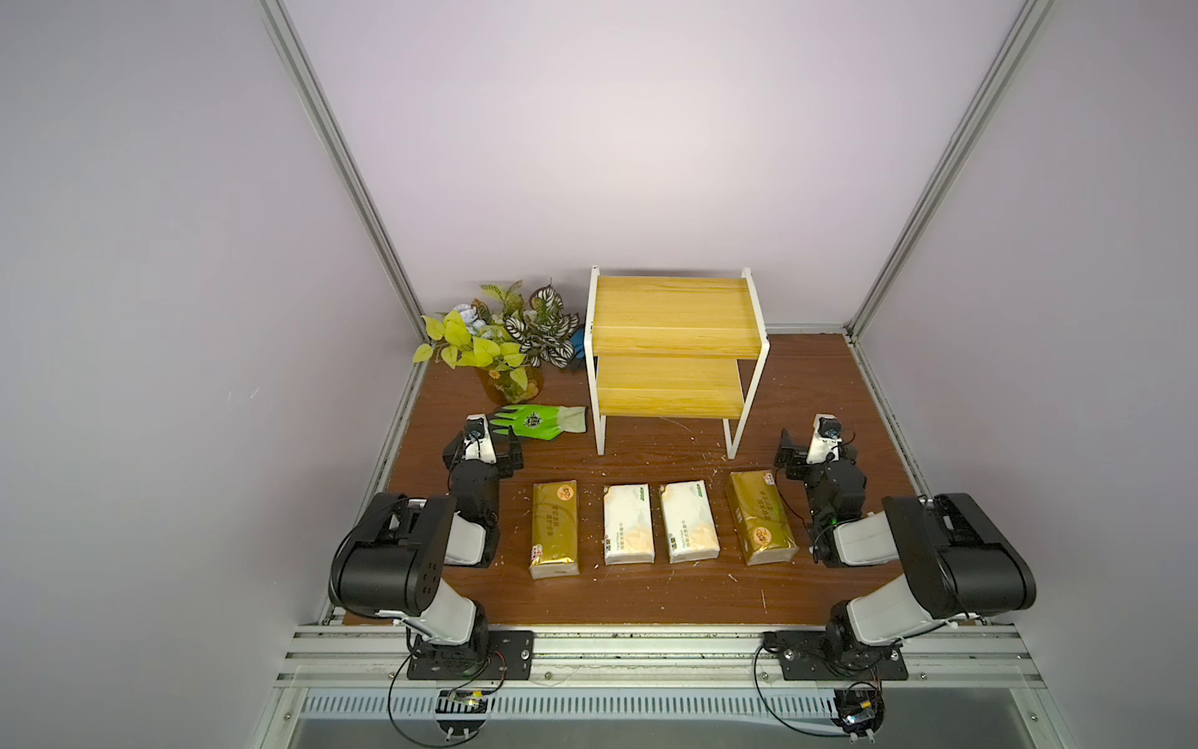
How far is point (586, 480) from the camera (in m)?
0.966
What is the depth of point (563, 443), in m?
1.017
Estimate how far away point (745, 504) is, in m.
0.858
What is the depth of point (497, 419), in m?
1.045
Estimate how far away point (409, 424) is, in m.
1.068
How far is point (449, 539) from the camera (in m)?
0.528
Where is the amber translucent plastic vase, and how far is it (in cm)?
(503, 384), 102.9 cm
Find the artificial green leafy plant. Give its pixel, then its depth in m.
(506, 329), 0.845 m
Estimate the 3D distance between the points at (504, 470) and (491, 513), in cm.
10.8
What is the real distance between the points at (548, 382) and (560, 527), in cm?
41.3
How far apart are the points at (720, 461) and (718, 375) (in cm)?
19.8
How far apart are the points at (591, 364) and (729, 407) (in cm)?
29.8
